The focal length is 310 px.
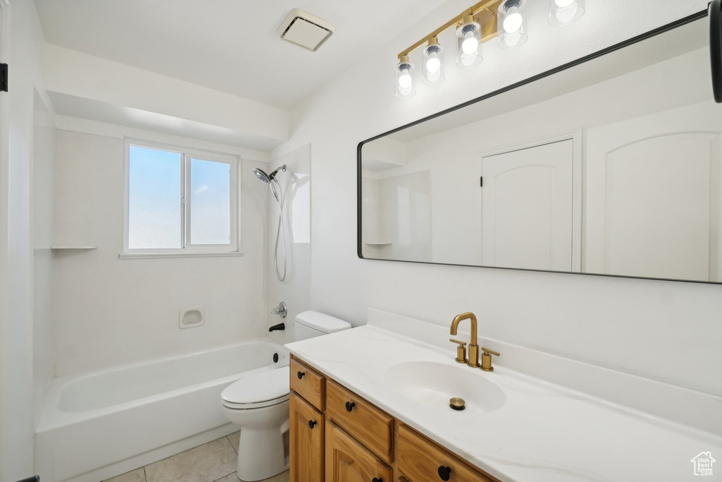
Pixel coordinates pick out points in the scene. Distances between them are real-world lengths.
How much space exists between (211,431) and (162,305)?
106 centimetres

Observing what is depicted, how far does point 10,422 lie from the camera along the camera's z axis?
3.86ft

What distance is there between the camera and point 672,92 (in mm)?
824

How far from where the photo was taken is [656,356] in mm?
866

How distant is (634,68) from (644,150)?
0.24 metres

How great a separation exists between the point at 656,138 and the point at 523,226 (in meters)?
0.42

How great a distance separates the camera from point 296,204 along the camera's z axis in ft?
8.36

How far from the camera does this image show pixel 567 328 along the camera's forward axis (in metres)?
1.04

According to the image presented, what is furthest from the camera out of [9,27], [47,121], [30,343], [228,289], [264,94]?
[228,289]

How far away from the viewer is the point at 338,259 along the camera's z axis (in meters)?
2.08

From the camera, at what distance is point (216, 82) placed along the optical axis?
2234 millimetres

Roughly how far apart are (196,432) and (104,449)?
1.54 feet

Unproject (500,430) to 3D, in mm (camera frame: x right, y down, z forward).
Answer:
(359, 486, 792)

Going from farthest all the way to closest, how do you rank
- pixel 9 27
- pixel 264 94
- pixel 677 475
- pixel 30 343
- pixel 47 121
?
pixel 264 94 > pixel 47 121 > pixel 30 343 > pixel 9 27 > pixel 677 475

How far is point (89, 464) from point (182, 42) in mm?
2416

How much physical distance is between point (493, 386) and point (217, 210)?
2.63 m

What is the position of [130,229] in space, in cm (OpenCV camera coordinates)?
(-182, -9, 244)

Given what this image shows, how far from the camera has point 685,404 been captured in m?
0.80

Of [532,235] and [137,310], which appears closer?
[532,235]

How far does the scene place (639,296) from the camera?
894 mm

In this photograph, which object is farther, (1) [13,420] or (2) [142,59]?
(2) [142,59]

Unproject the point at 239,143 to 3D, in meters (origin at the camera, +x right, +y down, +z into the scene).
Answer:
(-1.09, -0.87, 2.77)

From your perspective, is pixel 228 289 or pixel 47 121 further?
pixel 228 289
